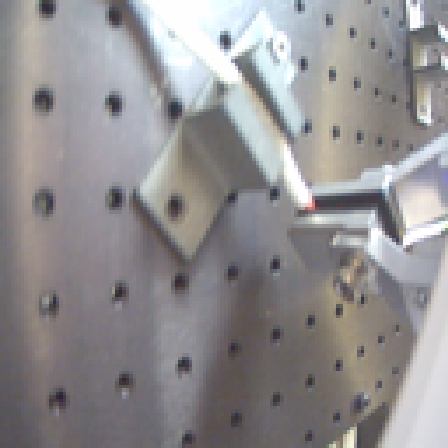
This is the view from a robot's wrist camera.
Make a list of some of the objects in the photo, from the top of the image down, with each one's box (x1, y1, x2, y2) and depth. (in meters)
1. metal angle bracket: [406, 0, 448, 126], 0.254 m
2. metal angle bracket: [136, 14, 304, 262], 0.128 m

